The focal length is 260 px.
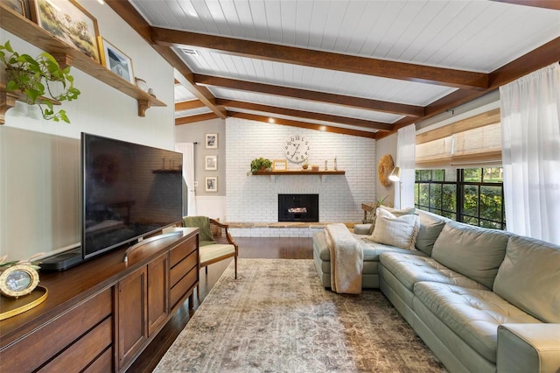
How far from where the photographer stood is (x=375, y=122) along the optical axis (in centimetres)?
524

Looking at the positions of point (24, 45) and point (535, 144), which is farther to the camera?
point (535, 144)

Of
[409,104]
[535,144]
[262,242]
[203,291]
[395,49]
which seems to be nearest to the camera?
[535,144]

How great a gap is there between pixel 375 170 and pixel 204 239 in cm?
431

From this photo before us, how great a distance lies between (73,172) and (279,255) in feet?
11.0

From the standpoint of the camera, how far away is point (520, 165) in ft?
7.40

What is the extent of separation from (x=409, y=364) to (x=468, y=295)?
26.4 inches

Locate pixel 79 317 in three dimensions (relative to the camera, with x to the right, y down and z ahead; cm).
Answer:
(-94, 61, 121)

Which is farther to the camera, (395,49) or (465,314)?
(395,49)

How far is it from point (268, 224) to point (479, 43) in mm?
4723

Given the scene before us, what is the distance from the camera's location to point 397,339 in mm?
2094

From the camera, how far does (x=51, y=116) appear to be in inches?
60.6

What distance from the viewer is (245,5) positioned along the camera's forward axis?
2129 millimetres

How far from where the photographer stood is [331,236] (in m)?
3.17

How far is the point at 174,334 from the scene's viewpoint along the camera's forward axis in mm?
2197

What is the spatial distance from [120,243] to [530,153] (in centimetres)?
325

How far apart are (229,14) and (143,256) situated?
2.13m

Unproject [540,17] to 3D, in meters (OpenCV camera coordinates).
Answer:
(1.80, -1.17, 1.78)

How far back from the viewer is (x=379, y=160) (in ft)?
18.8

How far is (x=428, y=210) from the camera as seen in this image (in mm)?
4227

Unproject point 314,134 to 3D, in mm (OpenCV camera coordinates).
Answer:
(821, -1236, 6117)

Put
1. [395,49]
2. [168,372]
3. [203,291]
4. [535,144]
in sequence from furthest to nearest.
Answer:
1. [203,291]
2. [395,49]
3. [535,144]
4. [168,372]

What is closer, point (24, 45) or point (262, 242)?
point (24, 45)
